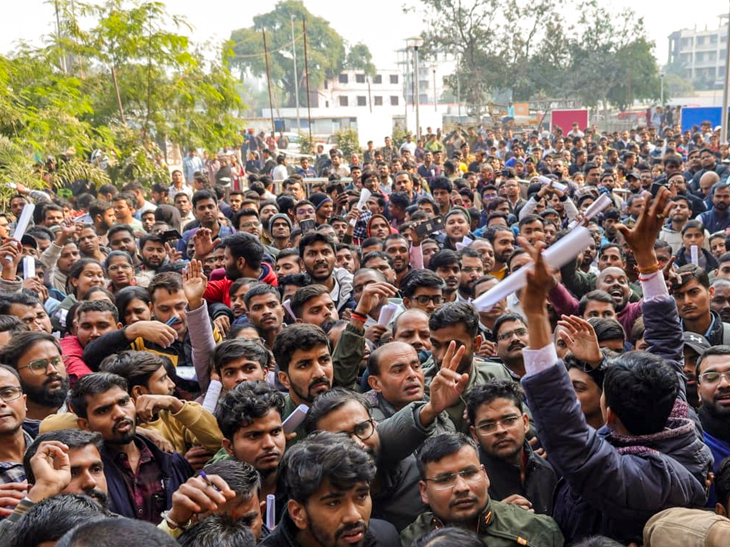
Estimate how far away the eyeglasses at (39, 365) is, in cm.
412.1
